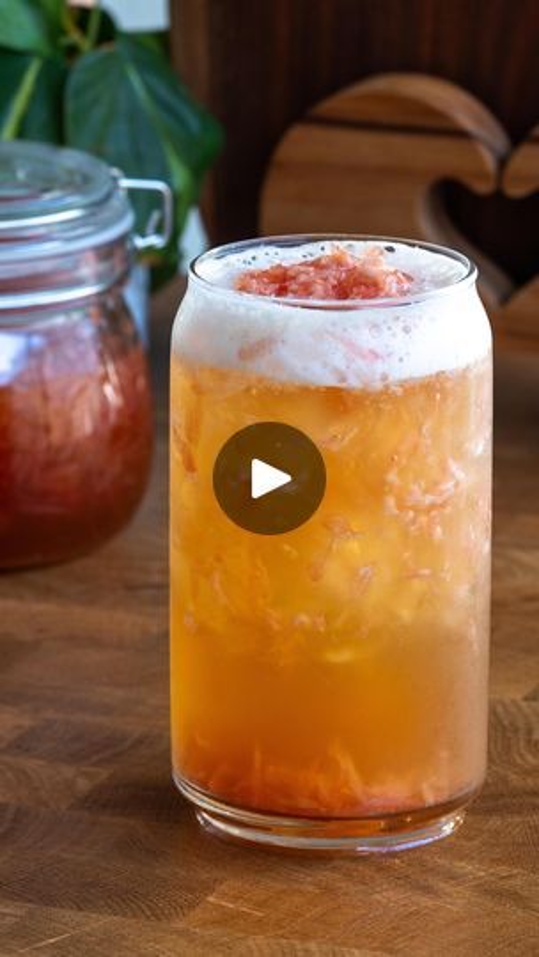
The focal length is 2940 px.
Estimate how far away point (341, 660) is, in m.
0.678
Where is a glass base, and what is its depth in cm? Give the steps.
Position in the image: (327, 830)
Edge pixels: (199, 819), (454, 830)
Span in the image = sqrt((454 - 199)^2 + (830 - 819)^2) = 255 px
Real span ≈ 6.1 cm
Depth = focal length * real span / span in the image = 2940 * 6.1 / 255 = 70.3 cm
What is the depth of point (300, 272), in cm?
67.4
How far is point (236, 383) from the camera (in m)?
0.663
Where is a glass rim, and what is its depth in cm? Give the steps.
Position in the image: (330, 303)
Edge pixels: (192, 268), (476, 272)
Span in the image = sqrt((476 - 192)^2 + (272 - 268)^2) = 284 px
Real span ≈ 6.5 cm
Depth = focal length * real span / span in the image = 2940 * 6.5 / 284 = 67.3 cm
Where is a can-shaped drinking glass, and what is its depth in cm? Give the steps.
Position in the image: (341, 587)
Edge pixels: (330, 848), (341, 236)
Span in the image = sqrt((341 - 330)^2 + (848 - 236)^2) = 612 px
Real span ≈ 14.1 cm
Depth = focal length * real span / span in the image = 2940 * 14.1 / 612 = 67.7 cm
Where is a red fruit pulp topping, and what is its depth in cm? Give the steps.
Position in the image: (328, 277)
Edge pixels: (236, 280), (412, 277)
Span in the image = sqrt((412 - 236)^2 + (280 - 277)^2) = 176 px
Real span ≈ 4.0 cm
Depth = focal length * real span / span in the image = 2940 * 4.0 / 176 = 66.8 cm
